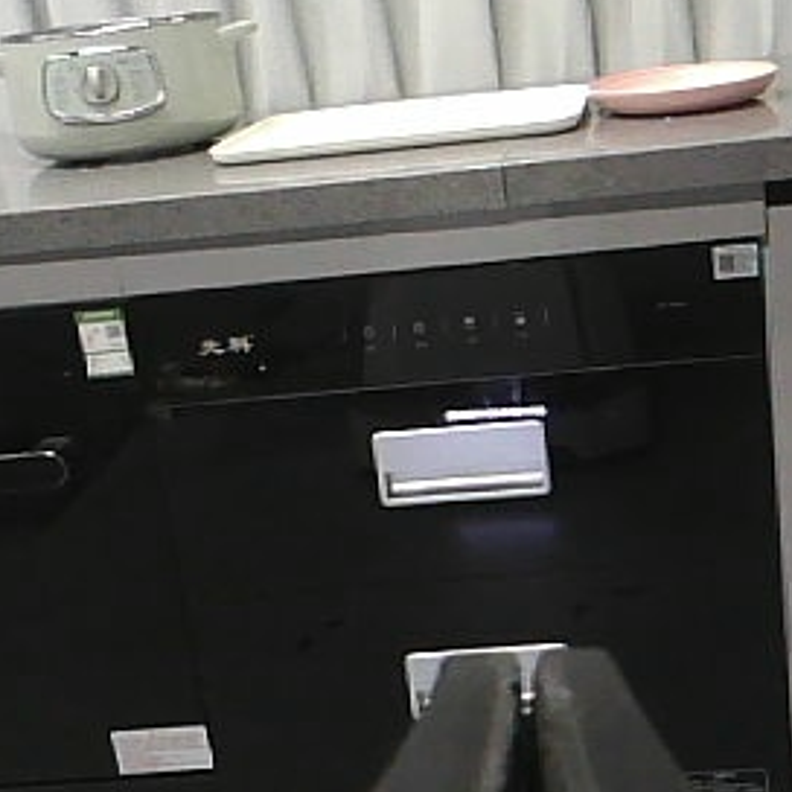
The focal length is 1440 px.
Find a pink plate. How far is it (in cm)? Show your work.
Position in the image: (662, 91)
Edges: (593, 96), (773, 80)
Size in pixels = sqrt((773 - 593)^2 + (96 - 80)^2) = 181 px
Actual size: about 17.8 cm
Depth = focal length * actual size / size in pixels = 1440 * 17.8 / 181 = 141.6 cm
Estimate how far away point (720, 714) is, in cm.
145.2
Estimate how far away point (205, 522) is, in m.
1.412
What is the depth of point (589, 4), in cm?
184.2
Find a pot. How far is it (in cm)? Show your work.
Position in the image: (132, 85)
Edges: (10, 102), (238, 71)
Size in pixels = sqrt((238 - 10)^2 + (102 - 71)^2) = 230 px
Actual size: about 23.8 cm
Depth = focal length * actual size / size in pixels = 1440 * 23.8 / 230 = 149.0 cm
